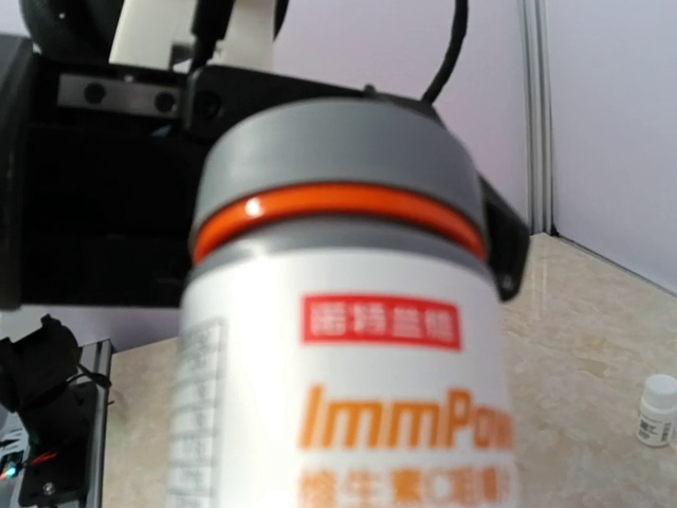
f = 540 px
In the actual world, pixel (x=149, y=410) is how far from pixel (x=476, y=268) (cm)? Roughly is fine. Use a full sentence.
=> The distance from pixel (x=149, y=410) to pixel (x=476, y=268) is 58 cm.
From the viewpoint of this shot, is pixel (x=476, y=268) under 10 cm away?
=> Yes
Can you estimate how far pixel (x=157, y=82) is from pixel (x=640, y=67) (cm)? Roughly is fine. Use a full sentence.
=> The Euclidean distance from pixel (x=640, y=67) to pixel (x=157, y=82) measures 70 cm.
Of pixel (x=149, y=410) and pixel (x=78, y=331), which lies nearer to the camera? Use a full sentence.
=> Between pixel (x=149, y=410) and pixel (x=78, y=331), the lens is nearest to pixel (x=149, y=410).
